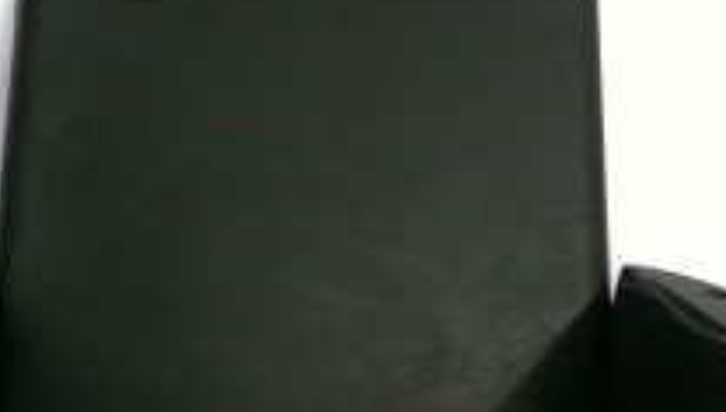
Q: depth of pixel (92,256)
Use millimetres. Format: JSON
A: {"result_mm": 85}
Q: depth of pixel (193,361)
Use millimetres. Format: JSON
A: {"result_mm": 83}
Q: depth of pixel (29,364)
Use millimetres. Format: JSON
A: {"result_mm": 82}
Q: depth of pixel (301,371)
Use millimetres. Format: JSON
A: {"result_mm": 85}
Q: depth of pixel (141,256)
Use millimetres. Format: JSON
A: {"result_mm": 86}
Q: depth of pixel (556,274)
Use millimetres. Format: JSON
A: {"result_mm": 93}
